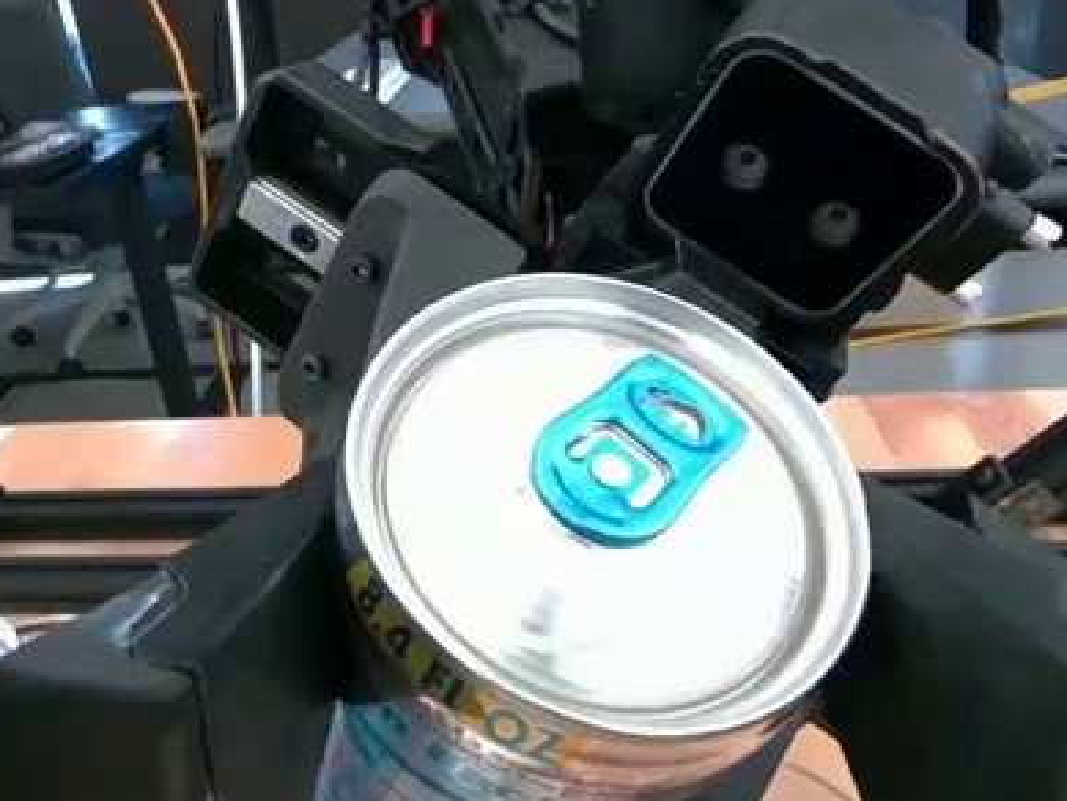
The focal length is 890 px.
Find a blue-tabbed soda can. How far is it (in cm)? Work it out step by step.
Location: (604, 536)
Endpoints: (342, 545), (864, 589)
Size in pixels = sqrt((864 - 342)**2 + (589 - 545)**2) = 524 px
Physical size ~ 4.7 cm
Depth = focal length * physical size / size in pixels = 890 * 4.7 / 524 = 8.0 cm
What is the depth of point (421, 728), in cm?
7.9
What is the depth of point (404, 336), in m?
0.089
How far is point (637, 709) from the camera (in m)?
0.073
